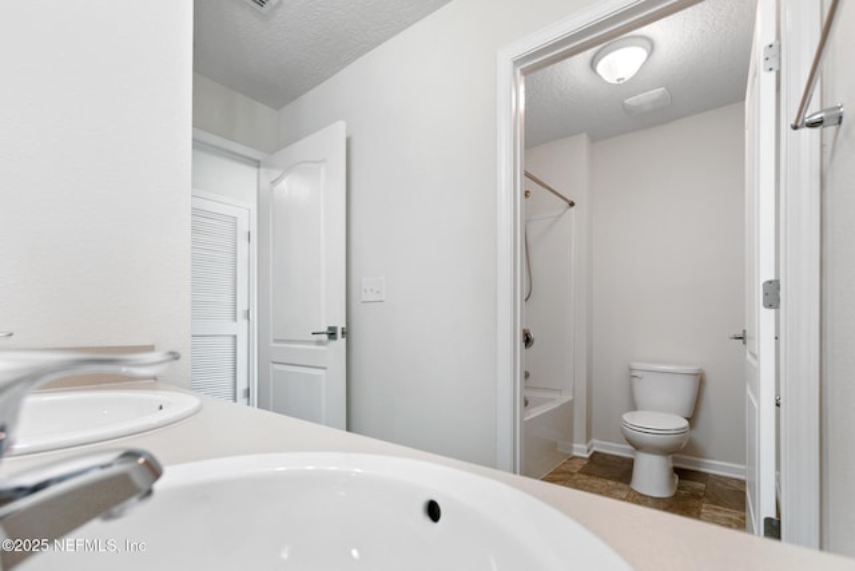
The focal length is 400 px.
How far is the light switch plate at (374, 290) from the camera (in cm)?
197.8
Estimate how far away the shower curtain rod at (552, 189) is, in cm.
282.5
